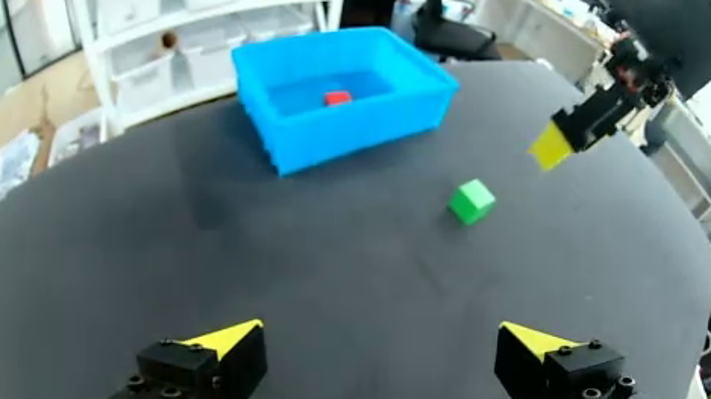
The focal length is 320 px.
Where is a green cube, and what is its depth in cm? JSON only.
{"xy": [472, 201], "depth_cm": 30.3}
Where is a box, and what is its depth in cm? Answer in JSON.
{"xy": [338, 135], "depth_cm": 31.2}
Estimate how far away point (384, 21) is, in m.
1.61
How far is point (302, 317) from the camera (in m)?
0.23
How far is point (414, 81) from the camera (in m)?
0.41
